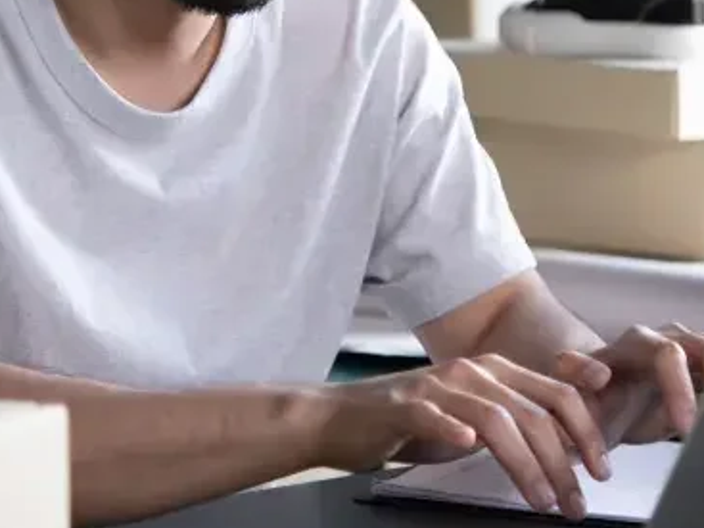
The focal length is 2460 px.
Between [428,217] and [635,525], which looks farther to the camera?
[428,217]

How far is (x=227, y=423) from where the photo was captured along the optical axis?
4.89 ft

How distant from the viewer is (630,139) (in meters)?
2.79

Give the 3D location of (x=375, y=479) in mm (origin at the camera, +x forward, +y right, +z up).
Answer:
(1668, 16, -144)

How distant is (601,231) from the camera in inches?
112

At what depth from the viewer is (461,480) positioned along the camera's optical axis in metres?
1.61

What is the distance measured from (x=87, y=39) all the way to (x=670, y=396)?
0.58 m

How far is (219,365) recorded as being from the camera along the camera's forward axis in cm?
195

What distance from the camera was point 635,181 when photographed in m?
2.79

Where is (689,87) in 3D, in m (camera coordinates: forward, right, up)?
(2.70, 0.37, 0.19)

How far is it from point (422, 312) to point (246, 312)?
0.18 m

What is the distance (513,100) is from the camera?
9.31 ft

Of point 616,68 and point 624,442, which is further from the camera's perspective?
point 616,68

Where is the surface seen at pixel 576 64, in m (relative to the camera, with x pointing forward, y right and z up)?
(2.77, 0.25, 0.23)

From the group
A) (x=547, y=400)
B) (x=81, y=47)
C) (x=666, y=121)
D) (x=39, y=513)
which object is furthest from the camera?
(x=666, y=121)

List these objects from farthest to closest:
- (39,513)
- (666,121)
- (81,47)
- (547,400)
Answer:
(666,121) > (81,47) > (547,400) > (39,513)

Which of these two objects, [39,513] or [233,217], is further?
[233,217]

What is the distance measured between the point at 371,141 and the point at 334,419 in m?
0.59

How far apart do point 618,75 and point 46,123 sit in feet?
3.38

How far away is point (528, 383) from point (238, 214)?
22.3 inches

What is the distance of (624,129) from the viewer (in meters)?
2.74

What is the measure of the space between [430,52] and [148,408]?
65 centimetres

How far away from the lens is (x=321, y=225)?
2.00 metres
